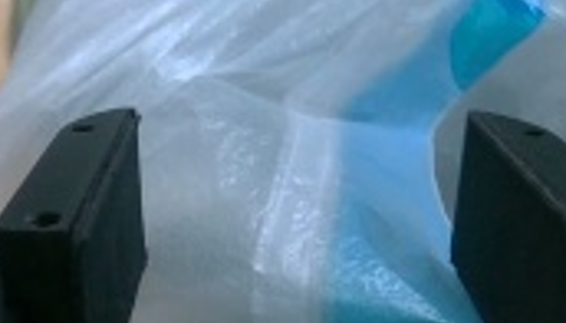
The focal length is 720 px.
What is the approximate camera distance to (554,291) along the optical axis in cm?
8.4

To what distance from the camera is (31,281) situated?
0.251 ft

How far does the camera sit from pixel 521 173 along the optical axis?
0.304 ft

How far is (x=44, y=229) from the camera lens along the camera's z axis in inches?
2.97

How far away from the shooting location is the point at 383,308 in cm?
11.4

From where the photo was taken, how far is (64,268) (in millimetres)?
76

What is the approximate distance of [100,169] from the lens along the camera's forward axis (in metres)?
0.090

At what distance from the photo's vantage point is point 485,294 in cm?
10.2

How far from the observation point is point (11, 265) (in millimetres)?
76

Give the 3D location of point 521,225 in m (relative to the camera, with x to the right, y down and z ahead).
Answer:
(0.030, 0.008, 0.092)
